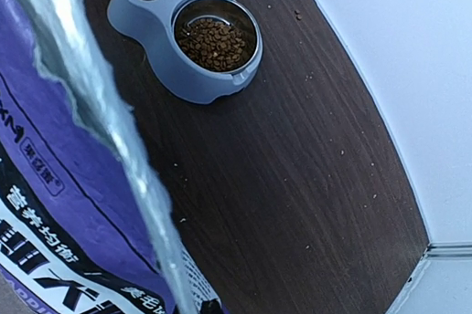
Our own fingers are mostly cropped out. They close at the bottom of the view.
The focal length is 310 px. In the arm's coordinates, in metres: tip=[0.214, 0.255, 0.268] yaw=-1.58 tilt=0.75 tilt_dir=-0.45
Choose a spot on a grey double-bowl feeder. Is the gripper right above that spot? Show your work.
Grey double-bowl feeder: at (154, 3)
Spot straight below the gripper: (113, 251)
Offset right in the image ≈ 0.025 m
Offset up in the image ≈ 0.290 m
Image right, in the arm's axes = (cos(yaw), sin(yaw)) = (cos(-1.58), sin(-1.58)) = (-0.009, -1.000)
Image up, in the arm's axes = (-sin(yaw), cos(yaw)) = (1.000, -0.009)
Move = offset right * image right + offset up * image up = 0.025 * (-0.009, -1.000) + 0.290 * (1.000, -0.009) = (0.290, -0.028) m
Target = tip + move = (0.214, 0.255) + (0.290, -0.028) = (0.504, 0.227) m
Length of the move = sqrt(0.290^2 + (-0.028)^2) = 0.291 m
Lined up (within 0.02 m)? 0.291 >= 0.02, so no
